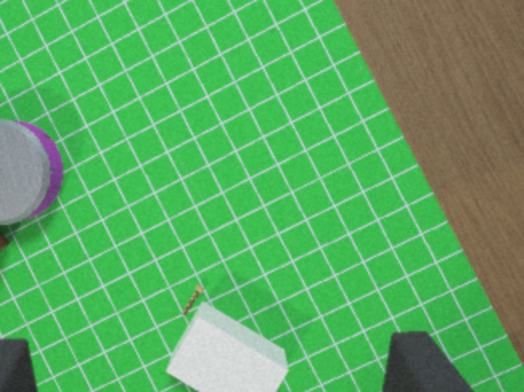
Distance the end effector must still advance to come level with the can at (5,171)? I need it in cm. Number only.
25.0

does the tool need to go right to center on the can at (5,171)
no

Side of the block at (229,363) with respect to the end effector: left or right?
right

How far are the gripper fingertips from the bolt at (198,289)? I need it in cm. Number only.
27.6

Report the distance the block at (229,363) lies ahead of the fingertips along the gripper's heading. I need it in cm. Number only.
18.7

